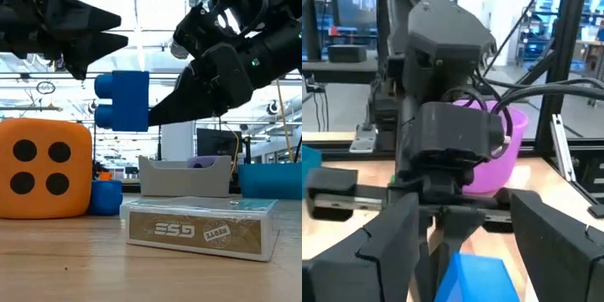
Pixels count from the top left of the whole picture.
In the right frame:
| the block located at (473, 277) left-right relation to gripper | Right |
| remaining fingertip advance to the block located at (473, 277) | 0.9 inches |
